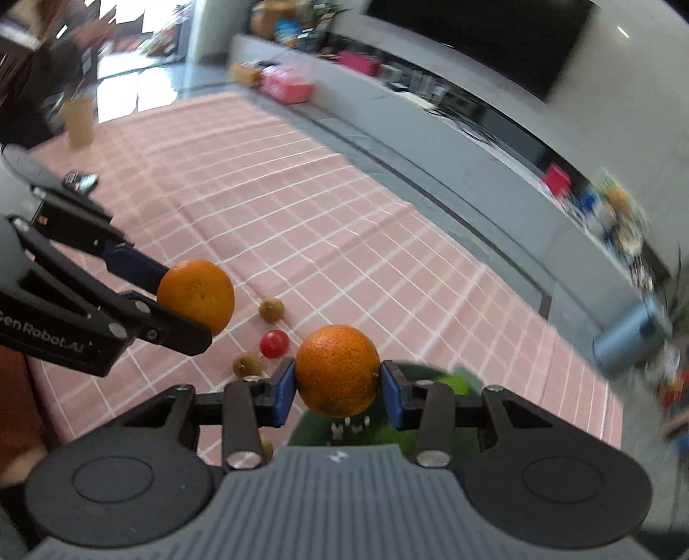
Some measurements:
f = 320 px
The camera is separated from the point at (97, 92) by 146 centimeters.
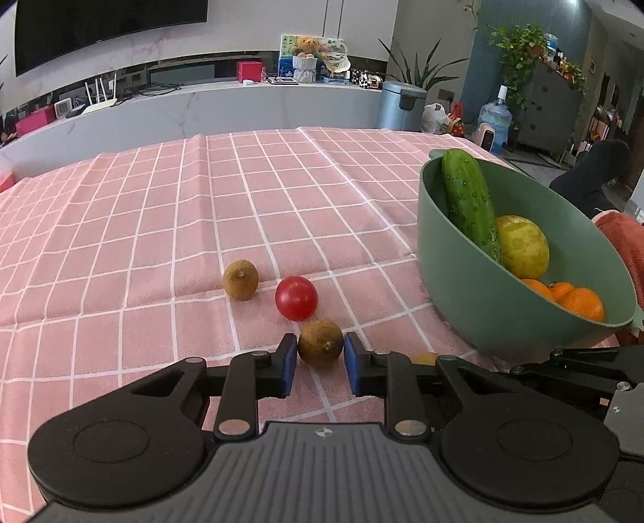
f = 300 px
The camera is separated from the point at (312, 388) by 16 centimeters.
